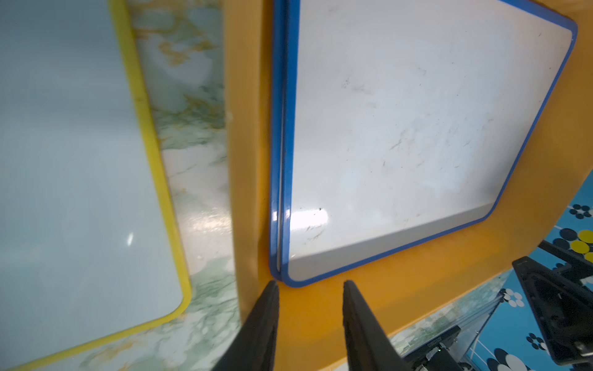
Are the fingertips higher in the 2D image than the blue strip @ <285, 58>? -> no
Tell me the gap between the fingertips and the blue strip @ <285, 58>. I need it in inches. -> 4.2 inches
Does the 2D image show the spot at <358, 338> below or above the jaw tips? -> below
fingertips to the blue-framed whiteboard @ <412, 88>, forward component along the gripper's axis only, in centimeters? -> 9.5 centimeters
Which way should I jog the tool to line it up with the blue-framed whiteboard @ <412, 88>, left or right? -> right
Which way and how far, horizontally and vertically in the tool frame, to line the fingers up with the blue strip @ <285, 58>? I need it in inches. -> left 0.4 inches, up 3.5 inches
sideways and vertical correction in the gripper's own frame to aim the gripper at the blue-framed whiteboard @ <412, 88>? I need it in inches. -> right 3.0 inches, up 2.8 inches
